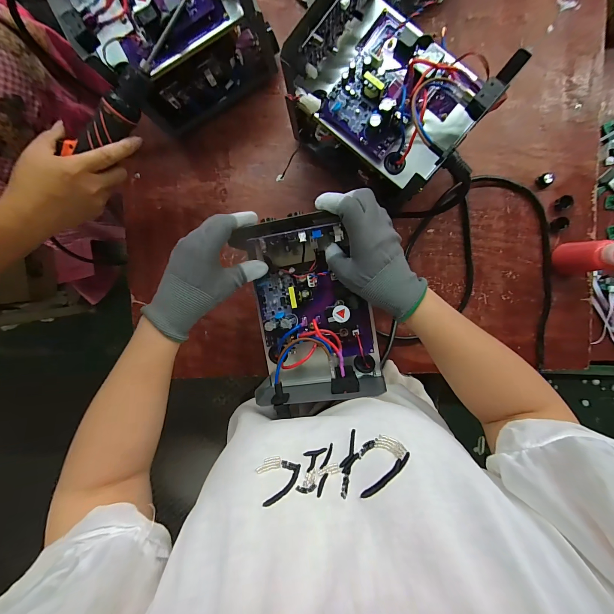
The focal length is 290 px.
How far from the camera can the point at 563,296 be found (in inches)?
18.46

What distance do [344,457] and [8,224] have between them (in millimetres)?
467

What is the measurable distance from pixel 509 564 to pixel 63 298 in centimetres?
156.9

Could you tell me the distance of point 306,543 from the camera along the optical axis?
18.6cm

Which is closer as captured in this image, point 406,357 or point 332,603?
point 332,603

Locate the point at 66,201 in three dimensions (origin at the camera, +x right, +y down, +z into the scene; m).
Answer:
(-0.307, -0.135, 0.368)

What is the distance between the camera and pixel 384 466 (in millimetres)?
217

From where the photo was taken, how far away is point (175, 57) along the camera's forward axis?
0.37 m

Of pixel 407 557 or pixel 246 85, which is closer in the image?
pixel 407 557

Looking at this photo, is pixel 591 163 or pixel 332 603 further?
pixel 591 163

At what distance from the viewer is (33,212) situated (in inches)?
14.03

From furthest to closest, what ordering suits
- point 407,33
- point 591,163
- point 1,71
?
point 591,163
point 1,71
point 407,33

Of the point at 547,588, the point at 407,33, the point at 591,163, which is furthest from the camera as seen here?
the point at 591,163

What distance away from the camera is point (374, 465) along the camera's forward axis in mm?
220

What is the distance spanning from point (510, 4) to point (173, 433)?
3.122ft

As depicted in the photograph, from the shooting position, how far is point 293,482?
0.22 m

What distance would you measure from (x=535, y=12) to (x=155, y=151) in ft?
2.14

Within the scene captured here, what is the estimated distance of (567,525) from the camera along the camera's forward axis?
17.9cm

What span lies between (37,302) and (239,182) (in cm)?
117.9

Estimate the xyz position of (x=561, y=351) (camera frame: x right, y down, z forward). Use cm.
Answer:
(42.1, 7.4, 47.7)

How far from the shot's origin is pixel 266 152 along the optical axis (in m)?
0.50

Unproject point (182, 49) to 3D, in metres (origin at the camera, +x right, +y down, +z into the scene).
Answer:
(-0.162, -0.335, 0.374)

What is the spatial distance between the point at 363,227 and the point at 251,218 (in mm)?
123
